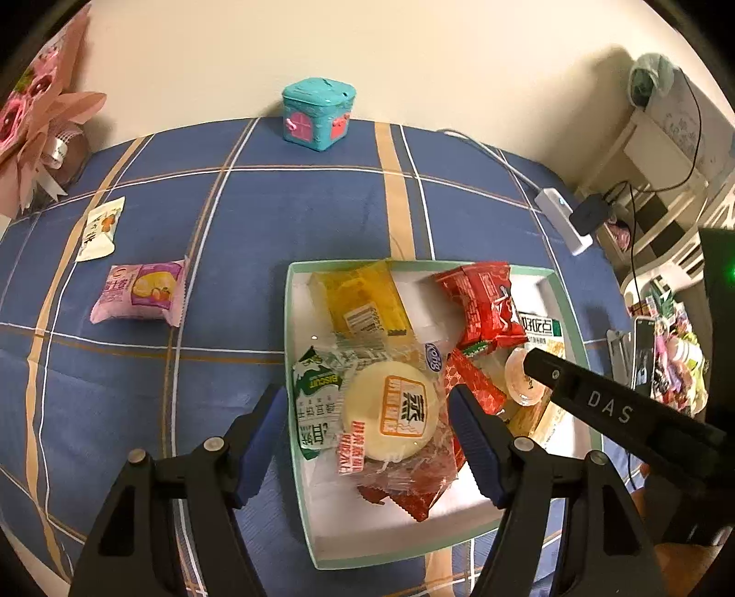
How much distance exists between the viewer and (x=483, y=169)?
0.375m

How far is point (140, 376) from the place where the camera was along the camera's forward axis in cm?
17.8

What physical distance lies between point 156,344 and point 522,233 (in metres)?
0.436

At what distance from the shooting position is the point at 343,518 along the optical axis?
167 millimetres

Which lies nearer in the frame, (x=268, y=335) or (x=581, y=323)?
(x=268, y=335)

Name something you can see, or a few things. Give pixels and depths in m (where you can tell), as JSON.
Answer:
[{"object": "green-rimmed white box", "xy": [322, 264], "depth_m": 0.219}, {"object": "pink bouquet", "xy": [37, 120]}, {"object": "teal toy box", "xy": [317, 115], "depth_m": 0.271}, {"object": "small white packet", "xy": [99, 230]}, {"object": "green biscuit packet", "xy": [317, 400], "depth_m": 0.168}, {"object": "purple packet", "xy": [138, 292], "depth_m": 0.173}]

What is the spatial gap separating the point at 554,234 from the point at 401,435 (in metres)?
0.394

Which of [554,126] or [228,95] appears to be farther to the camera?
[554,126]

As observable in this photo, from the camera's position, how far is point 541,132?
38.2cm

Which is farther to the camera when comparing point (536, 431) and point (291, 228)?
point (291, 228)

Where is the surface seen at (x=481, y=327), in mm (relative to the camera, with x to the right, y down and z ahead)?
(93, 10, 215)

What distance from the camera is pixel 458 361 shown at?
20.0 cm

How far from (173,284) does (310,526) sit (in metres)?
0.217

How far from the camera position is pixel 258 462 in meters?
0.076

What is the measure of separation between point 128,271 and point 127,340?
62 millimetres

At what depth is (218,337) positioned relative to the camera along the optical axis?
0.207 metres

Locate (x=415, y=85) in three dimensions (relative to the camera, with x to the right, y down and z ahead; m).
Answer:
(0.076, -0.359, 0.326)

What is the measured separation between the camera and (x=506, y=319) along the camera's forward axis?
8.46 inches
